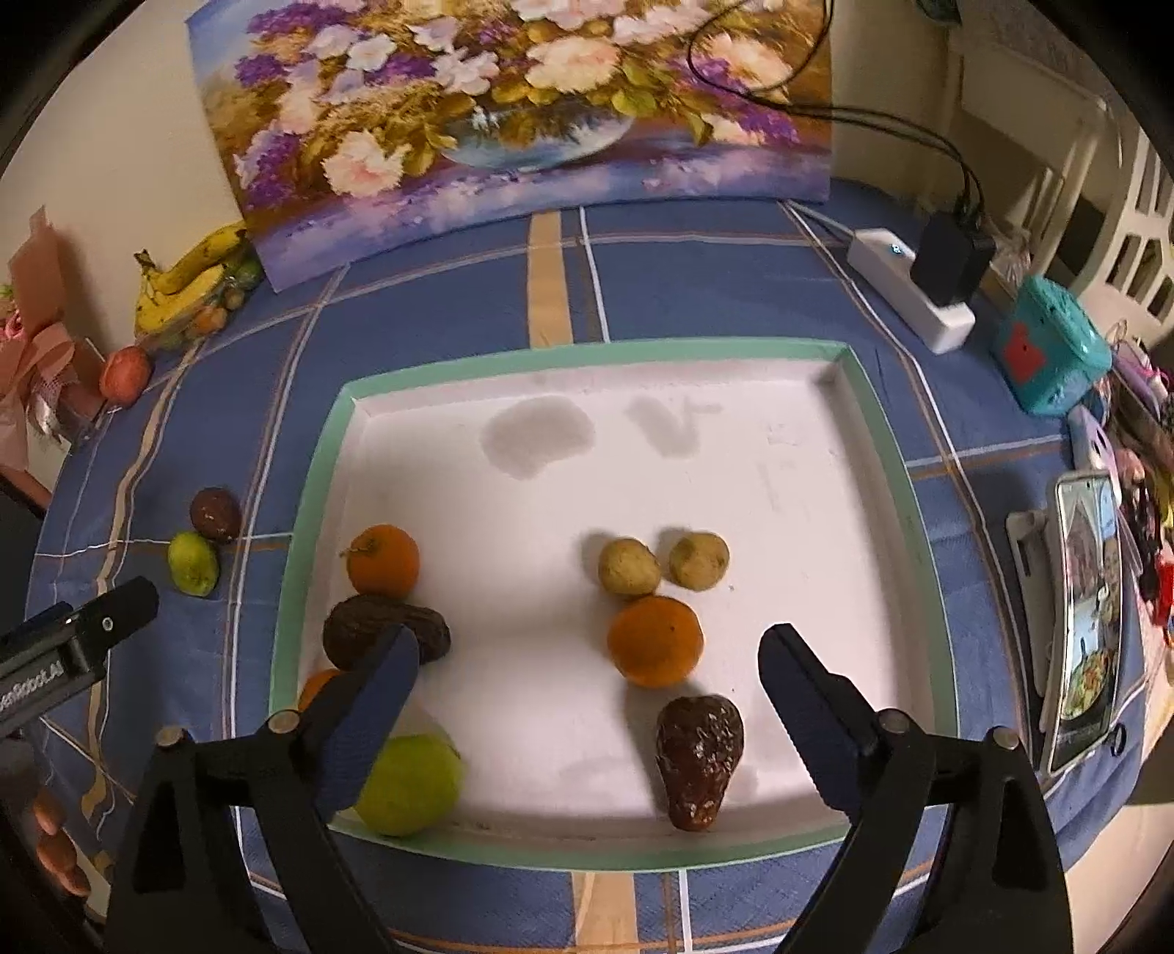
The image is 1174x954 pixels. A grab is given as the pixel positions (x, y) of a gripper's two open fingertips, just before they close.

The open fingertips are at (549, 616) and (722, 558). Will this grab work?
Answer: No

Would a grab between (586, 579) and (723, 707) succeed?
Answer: No

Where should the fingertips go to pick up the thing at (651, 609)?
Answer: [[561, 671], [744, 619]]

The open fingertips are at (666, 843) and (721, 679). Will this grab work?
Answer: No

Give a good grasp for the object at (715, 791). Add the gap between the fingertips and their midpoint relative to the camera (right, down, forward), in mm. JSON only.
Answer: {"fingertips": [[625, 766], [763, 757]], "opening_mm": 55, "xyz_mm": [43, 100, 149]}

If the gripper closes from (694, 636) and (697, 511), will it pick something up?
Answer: No

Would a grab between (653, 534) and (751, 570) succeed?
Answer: Yes

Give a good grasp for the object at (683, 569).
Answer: [[647, 548], [745, 589]]

